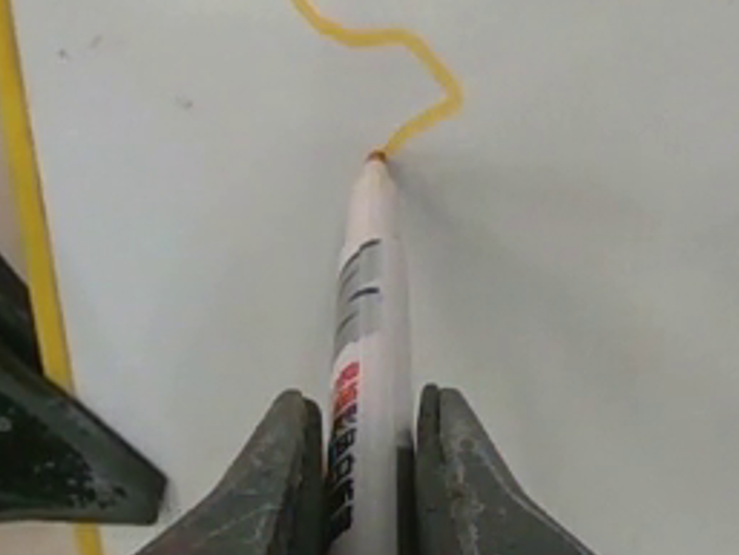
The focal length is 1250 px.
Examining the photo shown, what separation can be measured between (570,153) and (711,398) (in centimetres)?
5.3

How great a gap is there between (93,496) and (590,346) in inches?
4.45

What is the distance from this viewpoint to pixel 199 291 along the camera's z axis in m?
0.24

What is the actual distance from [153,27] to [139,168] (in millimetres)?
28

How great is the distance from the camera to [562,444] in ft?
0.77

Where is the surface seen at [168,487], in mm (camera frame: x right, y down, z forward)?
(-43, 45, 271)

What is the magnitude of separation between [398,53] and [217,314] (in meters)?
0.07

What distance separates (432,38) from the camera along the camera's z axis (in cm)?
20.3

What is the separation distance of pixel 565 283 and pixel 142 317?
0.09 metres

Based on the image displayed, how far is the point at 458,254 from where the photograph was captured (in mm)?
221

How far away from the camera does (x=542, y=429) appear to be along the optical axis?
0.23m

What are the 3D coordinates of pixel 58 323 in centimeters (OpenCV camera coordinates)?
(-6.3, 0.9, 25.8)

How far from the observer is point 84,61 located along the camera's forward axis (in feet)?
0.74

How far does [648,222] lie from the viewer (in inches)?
8.16

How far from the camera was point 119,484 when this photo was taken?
0.877 feet

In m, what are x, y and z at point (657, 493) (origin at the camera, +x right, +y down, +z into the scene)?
(0.055, 0.041, 0.236)

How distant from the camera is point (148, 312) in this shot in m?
0.25

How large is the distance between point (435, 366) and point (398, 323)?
2.90 inches
